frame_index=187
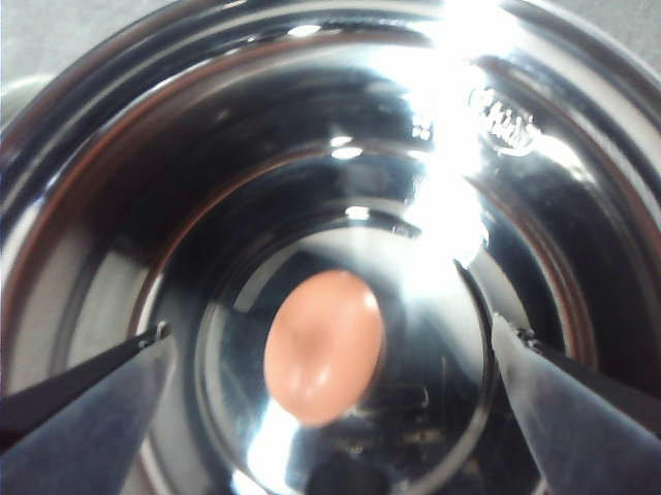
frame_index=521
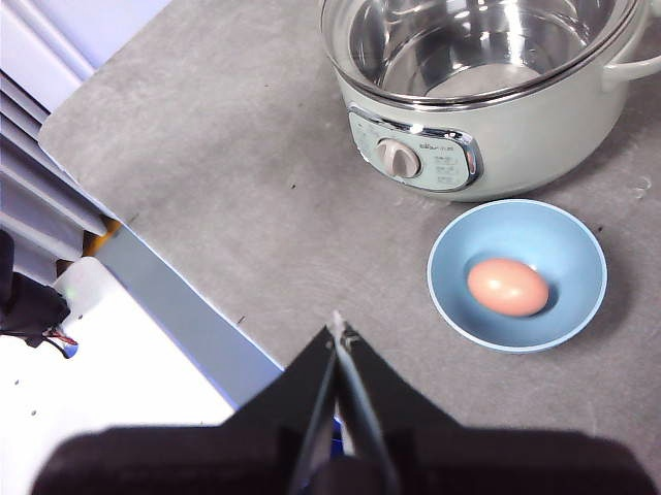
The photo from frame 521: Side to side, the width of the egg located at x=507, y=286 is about 0.04 m.
